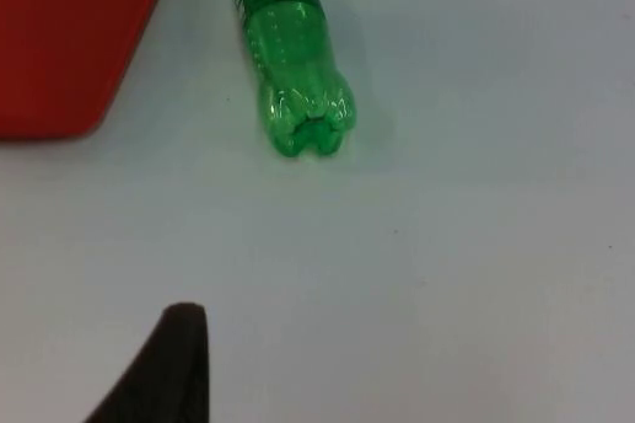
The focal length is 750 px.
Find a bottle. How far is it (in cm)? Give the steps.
Location: (306, 100)
Edge pixels: (247, 45), (325, 18)
Size in the image = sqrt((325 - 247)^2 + (45 - 18)^2) = 83 px
Physical size: about 5.6 cm
Depth = focal length * physical size / size in the image = 750 * 5.6 / 83 = 50.6 cm
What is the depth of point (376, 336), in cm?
41.3
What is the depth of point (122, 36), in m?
0.57
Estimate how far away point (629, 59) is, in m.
0.54
